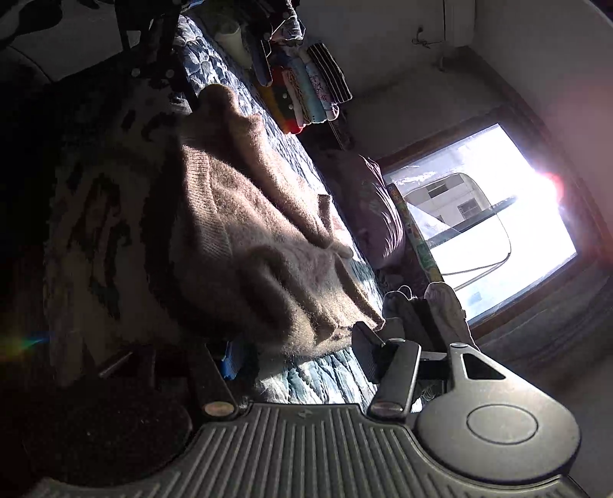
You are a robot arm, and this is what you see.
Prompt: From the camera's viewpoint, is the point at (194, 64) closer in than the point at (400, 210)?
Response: yes

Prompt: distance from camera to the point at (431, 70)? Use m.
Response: approximately 2.06 metres

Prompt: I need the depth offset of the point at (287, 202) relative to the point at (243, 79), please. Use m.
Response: approximately -0.21 metres

